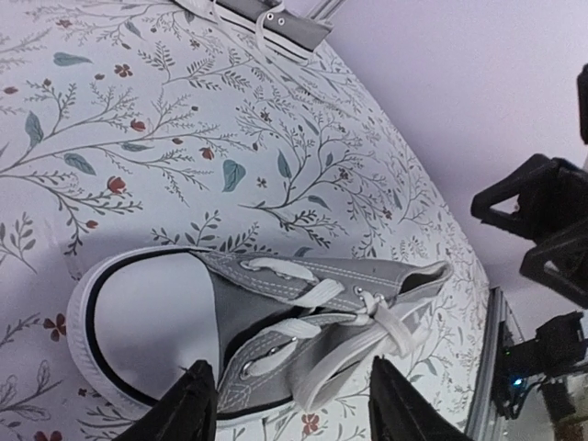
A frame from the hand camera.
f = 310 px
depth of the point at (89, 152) Depth: 0.160 meters.
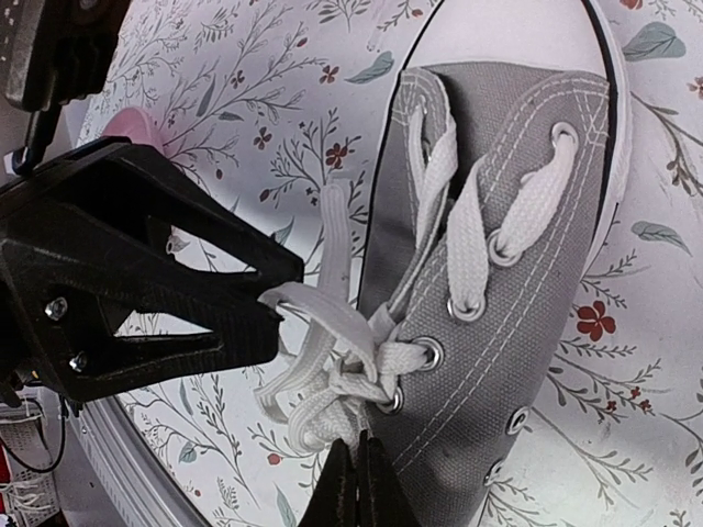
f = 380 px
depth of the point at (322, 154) Depth: 0.182 meters.
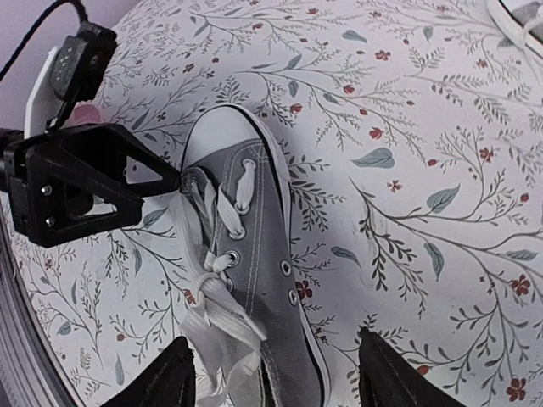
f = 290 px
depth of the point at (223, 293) Depth: 0.144 meters.
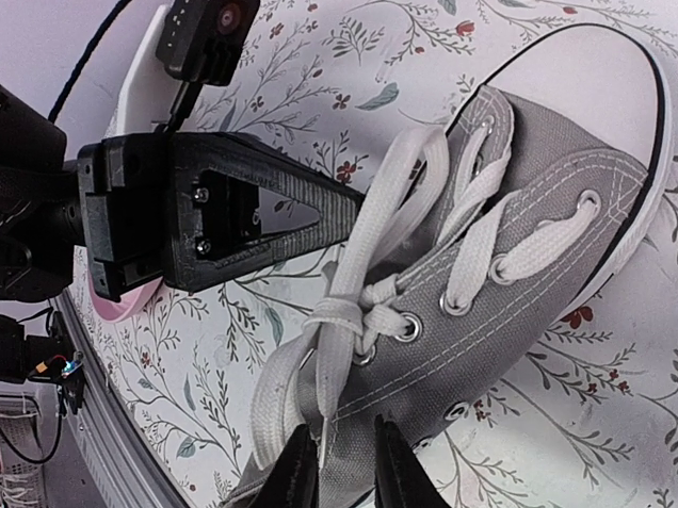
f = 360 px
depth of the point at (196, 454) Depth: 0.228 meters.
